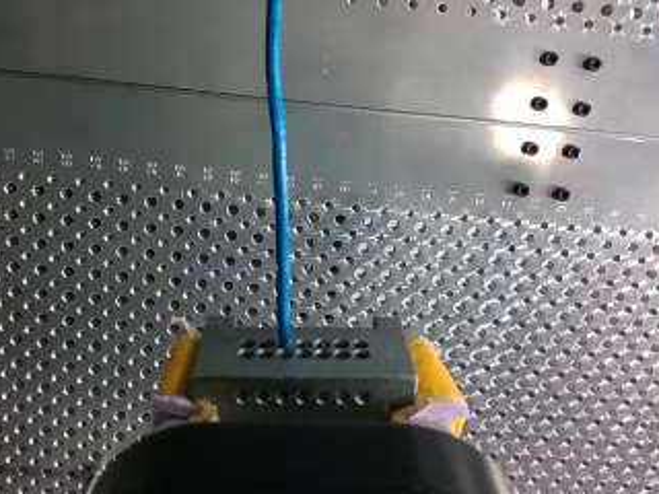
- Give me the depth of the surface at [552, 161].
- 0.456 m.
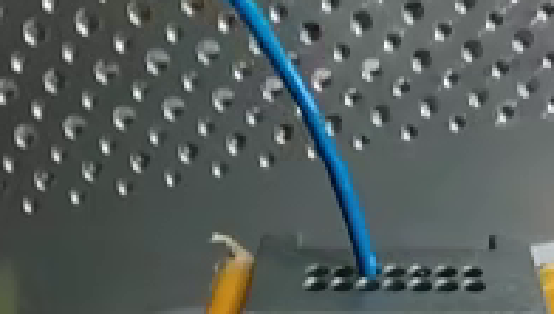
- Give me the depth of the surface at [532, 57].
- 0.325 m.
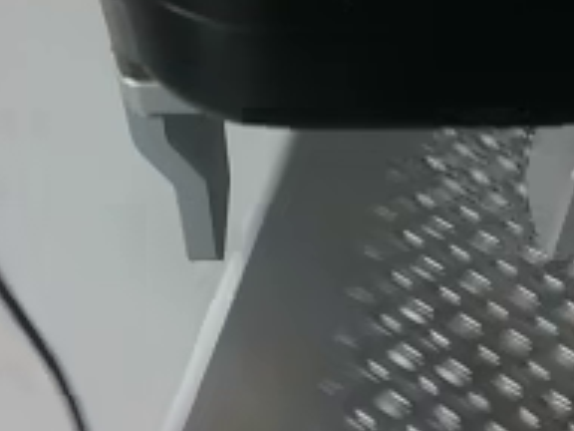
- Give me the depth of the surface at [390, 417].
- 0.337 m.
